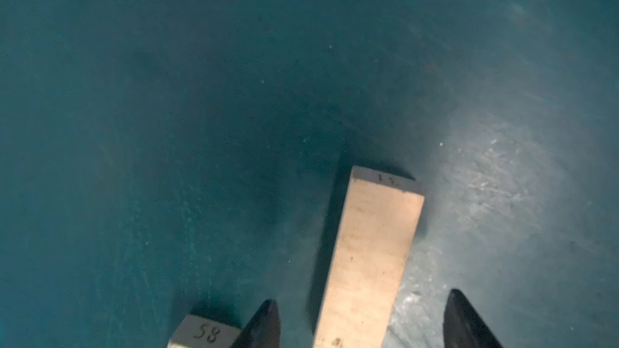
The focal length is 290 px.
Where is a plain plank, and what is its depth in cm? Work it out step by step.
Pixel: (383, 204)
Opposite edges: (330, 268), (399, 285)
Size in the image = √((399 − 330)² + (285 − 268)²) = 71 px
Actual size ≈ 2.5 cm
Distance from the camera = focal length × actual size / size in the image = 290 × 2.5 / 71 = 10.2 cm
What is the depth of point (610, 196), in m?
0.108
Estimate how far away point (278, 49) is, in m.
0.102
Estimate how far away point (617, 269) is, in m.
0.114
